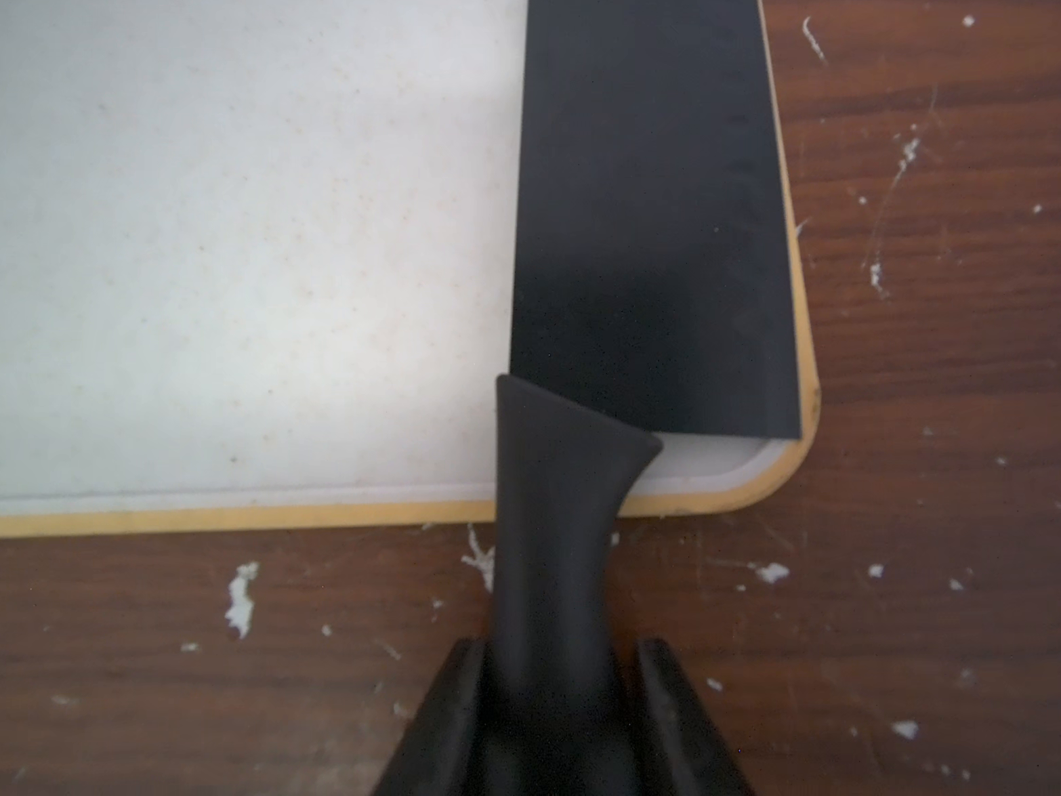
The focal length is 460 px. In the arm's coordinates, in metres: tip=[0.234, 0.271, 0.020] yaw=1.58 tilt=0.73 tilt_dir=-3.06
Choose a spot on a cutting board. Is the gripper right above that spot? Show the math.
Cutting board: pixel (198, 184)
Going straight down, the gripper lands at: (544, 649)
Error right in the image ≈ -0.096 m
Error up in the image ≈ 0.107 m
Image right, in the arm's axes = (cos(yaw), sin(yaw)) = (cos(1.58), sin(1.58)) = (-0.009, 1.000)
Image up, in the arm's axes = (-sin(yaw), cos(yaw)) = (-1.000, -0.009)
Move = error right × image right + error up × image up = -0.096 × (-0.009, 1.000) + 0.107 × (-1.000, -0.009) = (-0.106, -0.097) m
Target = tip + move = (0.234, 0.271) + (-0.106, -0.097) = (0.128, 0.174) m
Distance to move = √((-0.106)² + (-0.097)²) = 0.144 m
Lined up (within 0.02 m)? 0.144 ≥ 0.02, so no
